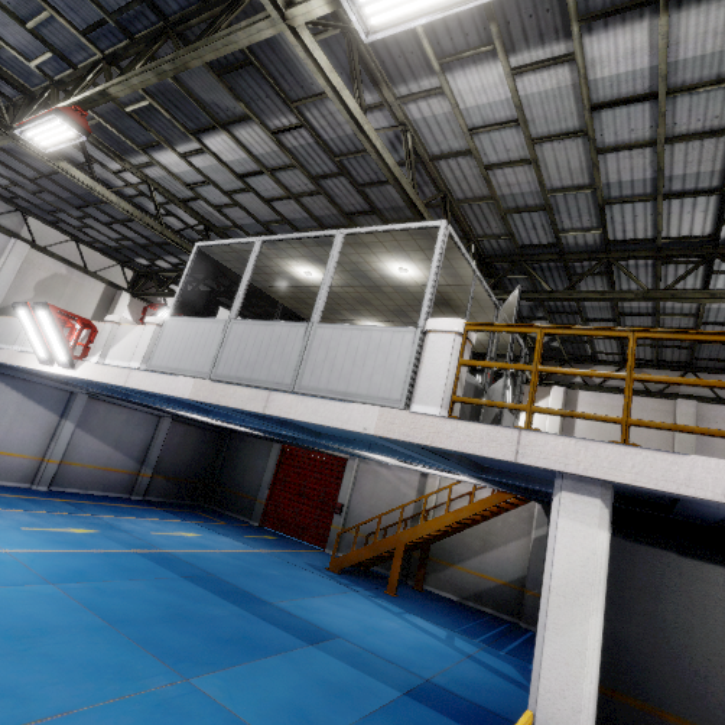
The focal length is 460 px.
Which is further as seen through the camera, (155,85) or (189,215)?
(189,215)

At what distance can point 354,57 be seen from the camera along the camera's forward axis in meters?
6.38

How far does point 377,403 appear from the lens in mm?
6516

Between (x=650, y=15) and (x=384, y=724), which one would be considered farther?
(x=384, y=724)

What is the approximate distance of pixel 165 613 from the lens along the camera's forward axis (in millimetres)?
9040

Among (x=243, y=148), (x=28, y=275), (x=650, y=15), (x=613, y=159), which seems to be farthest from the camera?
(x=28, y=275)

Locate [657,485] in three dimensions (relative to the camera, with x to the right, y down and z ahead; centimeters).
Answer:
(291, 120, 458)

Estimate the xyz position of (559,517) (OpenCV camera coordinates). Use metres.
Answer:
(2.14, 1.66, 5.07)

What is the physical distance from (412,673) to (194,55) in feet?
36.1

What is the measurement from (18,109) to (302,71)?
6.64 meters

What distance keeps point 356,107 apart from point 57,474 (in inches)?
712

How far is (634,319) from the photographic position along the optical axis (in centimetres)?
1290

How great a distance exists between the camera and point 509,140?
302 inches

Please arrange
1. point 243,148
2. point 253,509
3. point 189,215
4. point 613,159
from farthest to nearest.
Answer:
1. point 253,509
2. point 189,215
3. point 243,148
4. point 613,159

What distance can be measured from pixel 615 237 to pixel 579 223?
2.93 ft

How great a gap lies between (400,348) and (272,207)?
7.01 meters

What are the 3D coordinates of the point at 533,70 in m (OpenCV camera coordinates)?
(2.41, -4.13, 6.20)

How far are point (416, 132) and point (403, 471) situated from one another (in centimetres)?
1403

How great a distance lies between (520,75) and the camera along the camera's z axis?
6.42 meters

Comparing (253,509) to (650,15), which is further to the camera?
(253,509)

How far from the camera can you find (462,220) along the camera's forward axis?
10.1 metres

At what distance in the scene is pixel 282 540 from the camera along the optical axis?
19.7 m

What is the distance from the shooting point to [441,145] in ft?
26.8
